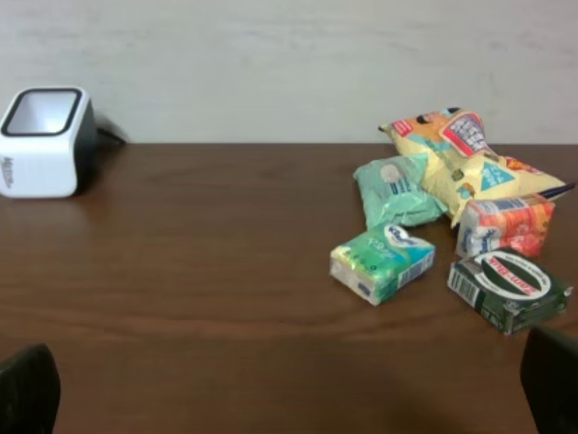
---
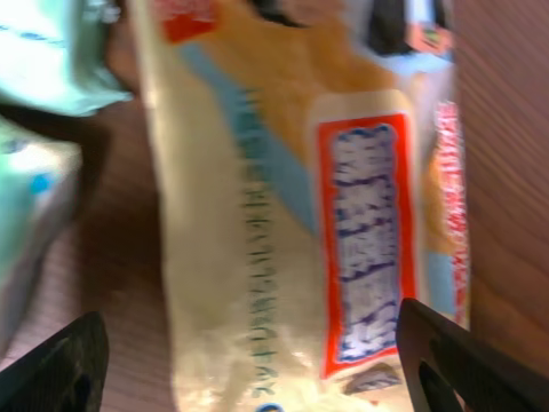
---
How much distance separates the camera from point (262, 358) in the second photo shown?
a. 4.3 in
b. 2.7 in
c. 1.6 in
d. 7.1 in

a. 4.3 in

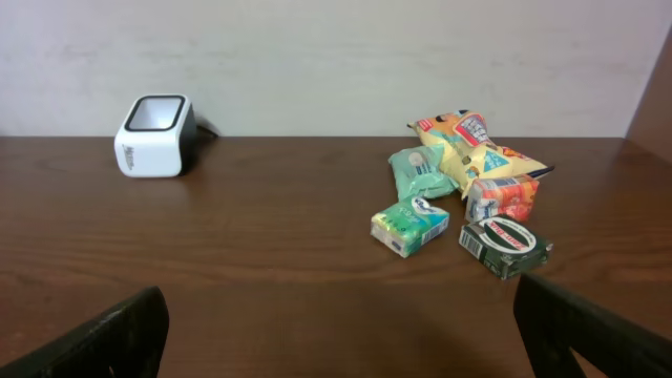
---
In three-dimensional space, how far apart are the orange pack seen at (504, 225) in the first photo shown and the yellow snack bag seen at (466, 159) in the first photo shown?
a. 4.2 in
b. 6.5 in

a. 4.2 in

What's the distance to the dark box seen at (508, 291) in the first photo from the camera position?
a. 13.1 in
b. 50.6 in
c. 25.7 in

a. 13.1 in

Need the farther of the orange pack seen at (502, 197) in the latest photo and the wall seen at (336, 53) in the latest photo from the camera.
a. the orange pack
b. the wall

b. the wall

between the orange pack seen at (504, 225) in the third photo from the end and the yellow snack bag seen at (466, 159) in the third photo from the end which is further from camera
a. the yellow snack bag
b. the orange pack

a. the yellow snack bag

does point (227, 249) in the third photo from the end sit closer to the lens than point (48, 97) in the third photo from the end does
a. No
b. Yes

b. Yes

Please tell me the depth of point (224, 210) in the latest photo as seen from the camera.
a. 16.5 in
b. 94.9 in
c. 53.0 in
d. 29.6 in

a. 16.5 in

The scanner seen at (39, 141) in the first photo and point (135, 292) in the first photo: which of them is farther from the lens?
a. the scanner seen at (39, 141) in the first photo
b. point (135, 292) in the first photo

a. the scanner seen at (39, 141) in the first photo

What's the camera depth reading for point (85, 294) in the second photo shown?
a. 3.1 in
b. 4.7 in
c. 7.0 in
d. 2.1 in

b. 4.7 in

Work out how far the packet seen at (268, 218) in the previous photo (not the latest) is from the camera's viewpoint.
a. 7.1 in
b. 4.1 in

b. 4.1 in

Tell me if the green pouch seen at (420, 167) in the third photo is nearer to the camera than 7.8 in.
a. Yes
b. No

b. No

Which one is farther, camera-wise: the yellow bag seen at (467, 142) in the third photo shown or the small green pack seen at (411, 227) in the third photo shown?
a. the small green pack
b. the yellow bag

b. the yellow bag

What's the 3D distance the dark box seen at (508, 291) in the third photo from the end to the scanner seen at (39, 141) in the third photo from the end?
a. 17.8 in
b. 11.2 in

a. 17.8 in

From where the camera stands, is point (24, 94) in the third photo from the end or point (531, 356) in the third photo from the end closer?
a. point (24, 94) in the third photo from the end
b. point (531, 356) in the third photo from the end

b. point (531, 356) in the third photo from the end

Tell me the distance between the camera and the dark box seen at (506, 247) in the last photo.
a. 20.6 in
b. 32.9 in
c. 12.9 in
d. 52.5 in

c. 12.9 in

